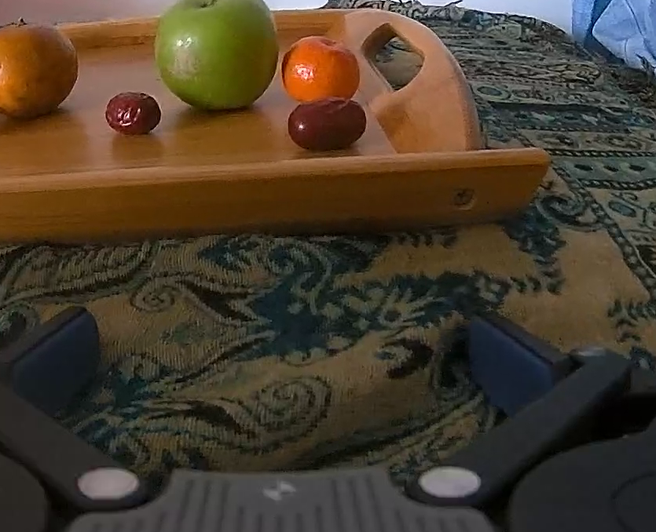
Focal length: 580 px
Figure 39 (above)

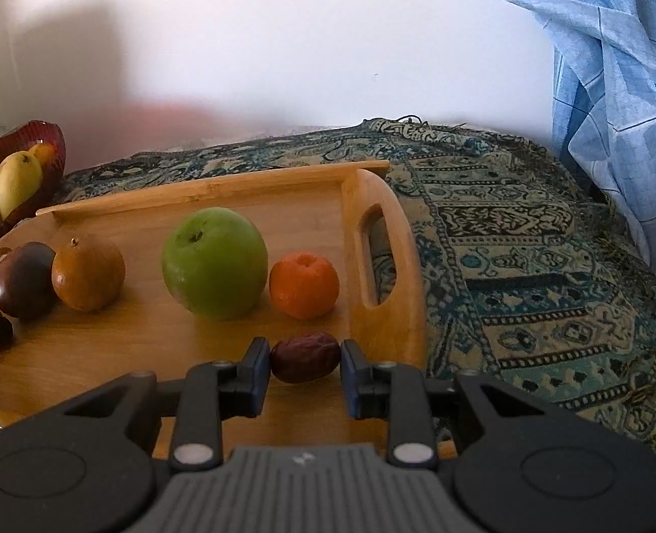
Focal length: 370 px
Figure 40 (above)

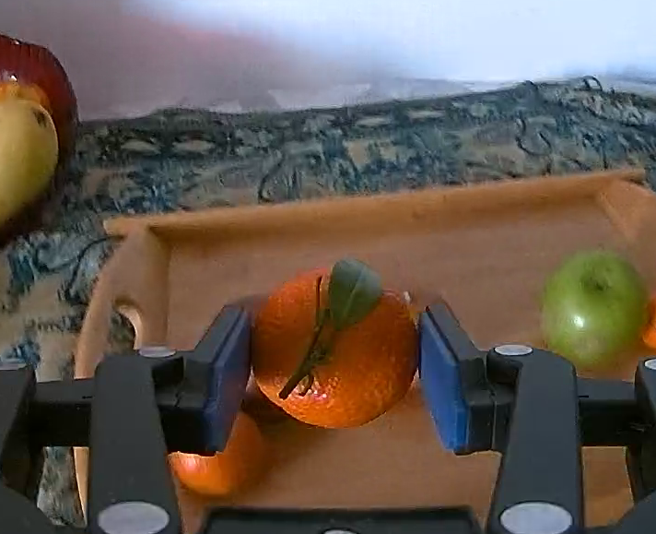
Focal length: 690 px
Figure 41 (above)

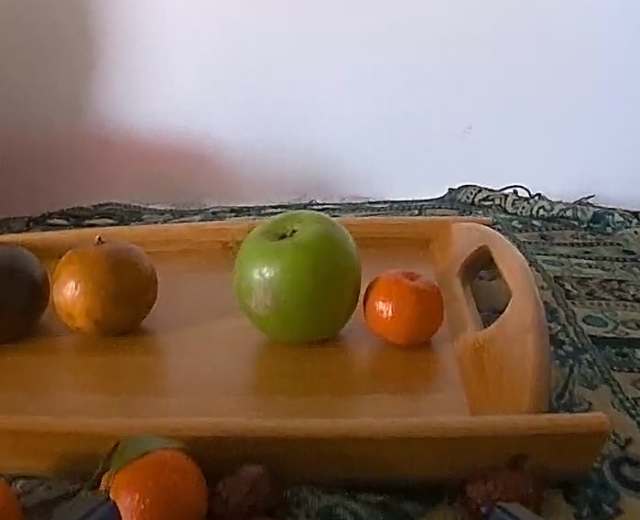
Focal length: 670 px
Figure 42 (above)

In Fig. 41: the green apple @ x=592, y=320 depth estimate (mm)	323
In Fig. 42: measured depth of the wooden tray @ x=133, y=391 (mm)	283
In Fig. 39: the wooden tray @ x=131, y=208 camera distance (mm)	176
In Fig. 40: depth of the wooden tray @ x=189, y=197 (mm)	326
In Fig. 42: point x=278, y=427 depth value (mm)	217
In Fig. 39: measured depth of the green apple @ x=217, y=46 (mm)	237
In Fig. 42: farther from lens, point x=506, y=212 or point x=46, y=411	point x=506, y=212
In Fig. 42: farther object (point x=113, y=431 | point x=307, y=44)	point x=307, y=44
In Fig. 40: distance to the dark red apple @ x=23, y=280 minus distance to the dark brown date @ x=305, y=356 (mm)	68
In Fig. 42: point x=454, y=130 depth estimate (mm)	710
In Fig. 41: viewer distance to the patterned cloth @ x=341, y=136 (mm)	586
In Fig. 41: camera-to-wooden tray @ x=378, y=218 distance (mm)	454
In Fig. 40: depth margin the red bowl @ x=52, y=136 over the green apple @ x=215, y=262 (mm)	247
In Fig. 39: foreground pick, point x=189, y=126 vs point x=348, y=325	point x=348, y=325
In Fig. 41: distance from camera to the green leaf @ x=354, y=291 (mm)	143
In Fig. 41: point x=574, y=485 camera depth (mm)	70
